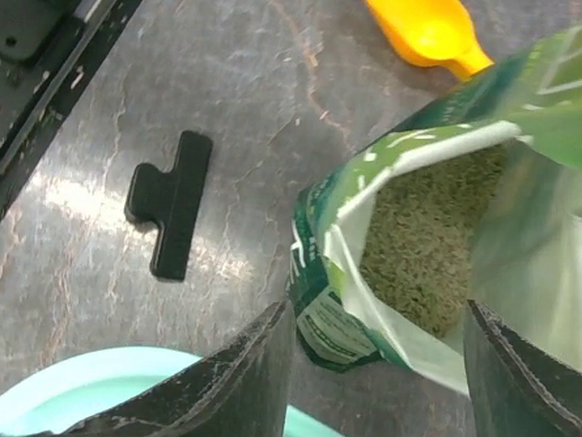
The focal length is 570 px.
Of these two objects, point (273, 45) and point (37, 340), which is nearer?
point (37, 340)

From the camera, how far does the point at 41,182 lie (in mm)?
386

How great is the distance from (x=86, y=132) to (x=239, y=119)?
10.0 cm

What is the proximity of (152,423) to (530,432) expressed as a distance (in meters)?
0.053

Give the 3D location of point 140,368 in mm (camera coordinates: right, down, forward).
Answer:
(-67, 68, 267)

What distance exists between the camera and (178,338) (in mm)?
370

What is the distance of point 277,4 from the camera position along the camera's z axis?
453 millimetres

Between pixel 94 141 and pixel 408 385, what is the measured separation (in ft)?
0.877

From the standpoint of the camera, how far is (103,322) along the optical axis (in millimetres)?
366

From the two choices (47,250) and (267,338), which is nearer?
(267,338)

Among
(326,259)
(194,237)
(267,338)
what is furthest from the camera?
(194,237)

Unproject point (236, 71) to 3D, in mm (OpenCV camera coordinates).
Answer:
(-38, -107, 431)

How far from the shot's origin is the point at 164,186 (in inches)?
15.11

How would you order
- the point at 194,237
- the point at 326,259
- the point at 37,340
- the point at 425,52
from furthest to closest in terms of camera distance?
1. the point at 425,52
2. the point at 194,237
3. the point at 37,340
4. the point at 326,259

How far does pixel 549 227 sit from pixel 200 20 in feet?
1.047

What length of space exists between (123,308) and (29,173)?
105 mm

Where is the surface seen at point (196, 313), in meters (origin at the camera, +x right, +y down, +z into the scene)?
(-0.059, 0.062, 0.376)

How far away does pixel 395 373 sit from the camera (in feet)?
1.260

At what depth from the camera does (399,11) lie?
0.418 metres

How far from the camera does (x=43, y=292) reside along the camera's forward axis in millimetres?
366

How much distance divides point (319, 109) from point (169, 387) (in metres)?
0.359

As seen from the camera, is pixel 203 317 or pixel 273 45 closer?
pixel 203 317

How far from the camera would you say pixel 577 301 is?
0.183 metres
